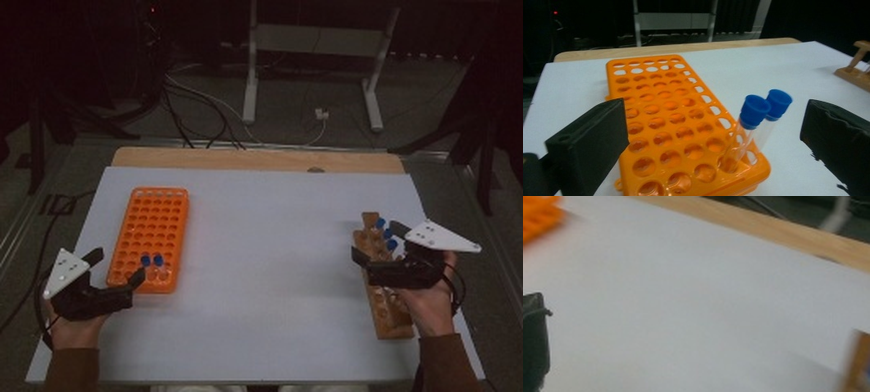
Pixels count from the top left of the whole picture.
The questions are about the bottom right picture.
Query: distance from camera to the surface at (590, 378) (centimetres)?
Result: ~28.4 centimetres
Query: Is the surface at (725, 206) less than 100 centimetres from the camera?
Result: yes
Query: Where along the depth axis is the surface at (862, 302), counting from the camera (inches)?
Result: ~14.1 inches
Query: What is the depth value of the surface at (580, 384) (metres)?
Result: ~0.280 metres
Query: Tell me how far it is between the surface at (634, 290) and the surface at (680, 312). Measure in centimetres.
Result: ~6.1 centimetres
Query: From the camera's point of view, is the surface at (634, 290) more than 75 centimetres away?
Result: no
